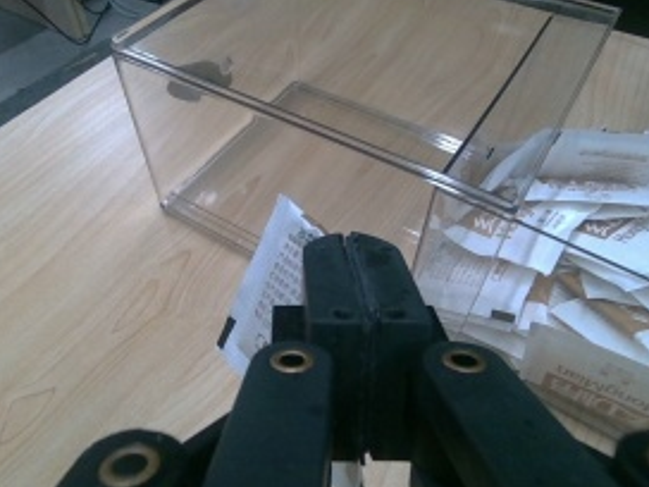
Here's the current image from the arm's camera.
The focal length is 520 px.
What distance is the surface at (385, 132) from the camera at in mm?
362
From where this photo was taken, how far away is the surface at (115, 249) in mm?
290
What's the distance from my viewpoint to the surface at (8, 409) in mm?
230
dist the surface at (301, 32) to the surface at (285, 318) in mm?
305
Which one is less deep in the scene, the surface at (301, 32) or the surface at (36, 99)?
surface at (301, 32)
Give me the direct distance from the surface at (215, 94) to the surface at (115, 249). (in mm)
128
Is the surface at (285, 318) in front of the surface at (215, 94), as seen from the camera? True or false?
true
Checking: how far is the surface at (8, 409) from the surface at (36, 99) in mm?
1309
